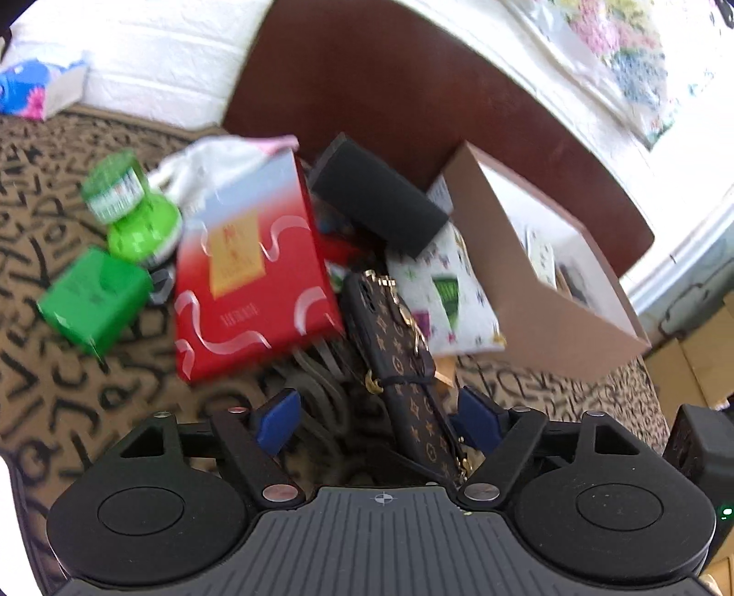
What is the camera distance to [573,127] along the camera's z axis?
442 millimetres

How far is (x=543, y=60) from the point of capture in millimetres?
353

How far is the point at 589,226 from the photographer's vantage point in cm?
56.3

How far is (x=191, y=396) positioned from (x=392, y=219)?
180mm

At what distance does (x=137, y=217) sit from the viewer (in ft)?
0.599

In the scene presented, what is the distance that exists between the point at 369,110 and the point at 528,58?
0.248m

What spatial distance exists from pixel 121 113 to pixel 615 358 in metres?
0.750

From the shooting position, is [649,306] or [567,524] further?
[649,306]

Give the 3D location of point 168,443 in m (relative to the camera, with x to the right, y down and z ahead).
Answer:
(-0.055, 0.034, 0.071)

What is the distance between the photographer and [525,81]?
0.383 m

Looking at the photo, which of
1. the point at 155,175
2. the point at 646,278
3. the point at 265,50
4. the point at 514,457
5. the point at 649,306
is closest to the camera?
the point at 514,457

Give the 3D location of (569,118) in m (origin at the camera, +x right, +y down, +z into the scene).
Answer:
(0.307, -0.314, 0.428)

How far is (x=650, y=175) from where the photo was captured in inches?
20.31

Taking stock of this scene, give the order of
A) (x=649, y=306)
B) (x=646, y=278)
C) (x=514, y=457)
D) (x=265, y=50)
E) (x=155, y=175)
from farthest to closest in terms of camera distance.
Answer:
(x=649, y=306) → (x=646, y=278) → (x=265, y=50) → (x=155, y=175) → (x=514, y=457)

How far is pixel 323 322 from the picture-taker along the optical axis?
0.161 metres

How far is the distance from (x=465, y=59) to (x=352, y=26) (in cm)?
14.9

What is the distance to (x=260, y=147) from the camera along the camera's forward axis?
294mm

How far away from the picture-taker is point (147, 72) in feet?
0.949

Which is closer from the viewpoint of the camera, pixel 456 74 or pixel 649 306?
pixel 456 74

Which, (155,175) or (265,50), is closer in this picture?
(155,175)

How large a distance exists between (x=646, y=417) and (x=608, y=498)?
72.5 centimetres

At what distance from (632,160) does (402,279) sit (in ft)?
1.948

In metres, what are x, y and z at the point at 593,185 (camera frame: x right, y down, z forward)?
(0.381, -0.224, 0.494)
